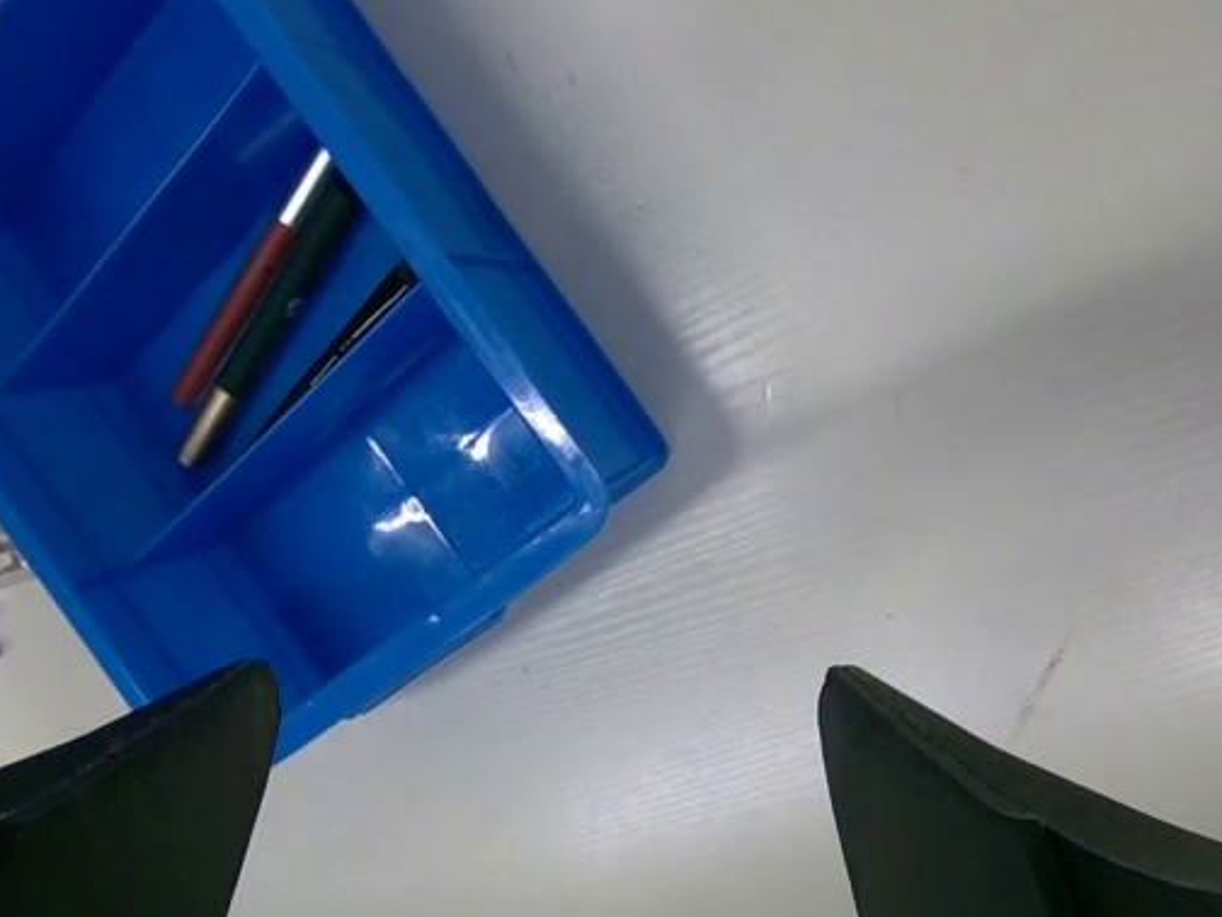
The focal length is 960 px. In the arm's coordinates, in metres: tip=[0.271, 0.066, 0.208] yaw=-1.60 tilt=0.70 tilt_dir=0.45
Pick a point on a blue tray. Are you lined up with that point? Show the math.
Blue tray: pixel (35, 255)
Going straight down, the gripper lands at: (777, 483)
Gap right in the image ≈ -0.313 m
Gap up in the image ≈ 0.081 m
Image right, in the arm's axes = (cos(yaw), sin(yaw)) = (cos(-1.60), sin(-1.60)) = (-0.029, -1.000)
Image up, in the arm's axes = (-sin(yaw), cos(yaw)) = (1.000, -0.029)
Move = gap right × image right + gap up × image up = -0.313 × (-0.029, -1.000) + 0.081 × (1.000, -0.029) = (0.090, 0.311) m
Target = tip + move = (0.271, 0.066) + (0.090, 0.311) = (0.361, 0.377) m
Length of the move = √(0.090² + 0.311²) = 0.324 m
Lined up (within 0.02 m)? 0.324 ≥ 0.02, so no
